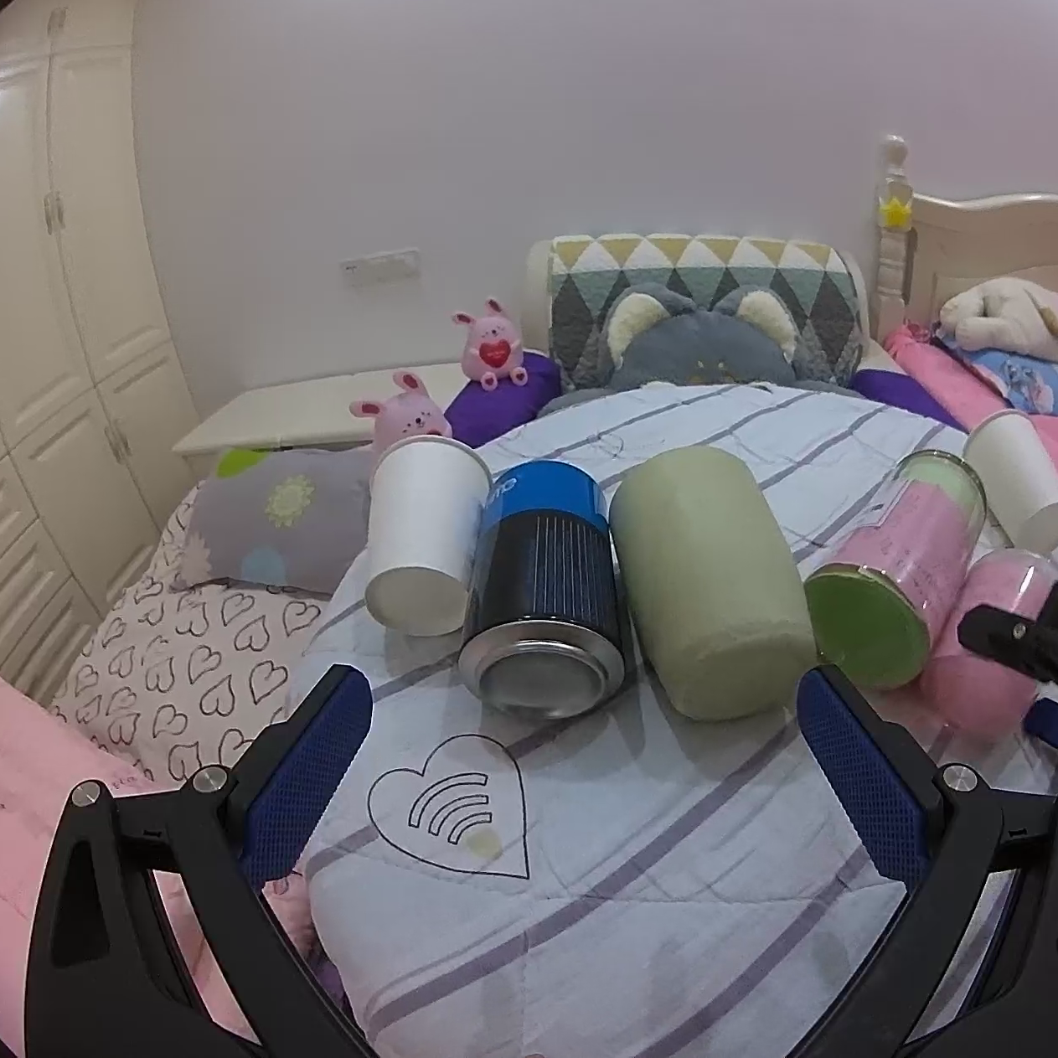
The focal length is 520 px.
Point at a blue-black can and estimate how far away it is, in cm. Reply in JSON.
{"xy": [542, 589], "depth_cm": 18.6}
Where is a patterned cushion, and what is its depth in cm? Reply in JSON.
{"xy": [700, 274], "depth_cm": 93.6}
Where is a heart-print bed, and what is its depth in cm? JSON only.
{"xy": [172, 639], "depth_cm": 78.2}
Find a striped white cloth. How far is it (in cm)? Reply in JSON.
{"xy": [592, 873], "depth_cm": 14.6}
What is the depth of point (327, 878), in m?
0.142
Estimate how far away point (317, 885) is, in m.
0.141
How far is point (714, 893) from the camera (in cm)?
13.5
